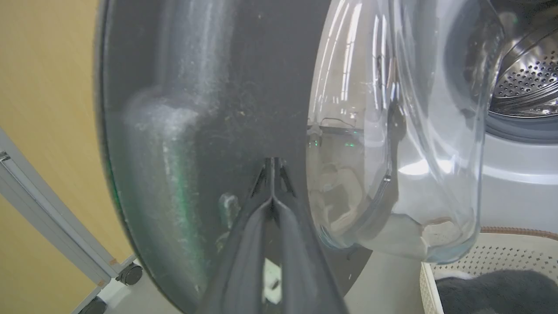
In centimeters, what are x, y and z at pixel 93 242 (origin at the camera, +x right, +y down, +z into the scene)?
(-43.9, 20.2, 48.2)

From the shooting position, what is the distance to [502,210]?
0.452 m

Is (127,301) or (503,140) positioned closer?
(503,140)

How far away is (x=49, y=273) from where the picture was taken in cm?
43.1

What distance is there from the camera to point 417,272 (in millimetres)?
520

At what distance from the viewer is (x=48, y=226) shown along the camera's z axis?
41.4 cm

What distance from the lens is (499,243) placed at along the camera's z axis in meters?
0.424

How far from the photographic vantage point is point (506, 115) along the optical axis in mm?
383

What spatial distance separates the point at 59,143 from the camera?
0.380 meters

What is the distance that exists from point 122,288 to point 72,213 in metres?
0.264

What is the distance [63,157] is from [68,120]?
0.240 ft

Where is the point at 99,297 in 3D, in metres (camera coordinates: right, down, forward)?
(-0.477, 0.372, 0.537)

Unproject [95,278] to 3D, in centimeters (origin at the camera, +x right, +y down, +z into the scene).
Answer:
(-45.7, 30.4, 50.6)

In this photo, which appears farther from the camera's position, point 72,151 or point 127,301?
point 127,301

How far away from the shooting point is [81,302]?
488 mm

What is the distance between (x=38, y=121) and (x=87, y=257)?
33.0 cm

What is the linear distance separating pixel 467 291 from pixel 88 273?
0.821 metres

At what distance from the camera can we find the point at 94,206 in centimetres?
45.4

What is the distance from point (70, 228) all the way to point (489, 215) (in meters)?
0.943

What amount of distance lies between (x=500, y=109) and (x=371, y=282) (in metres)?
0.472
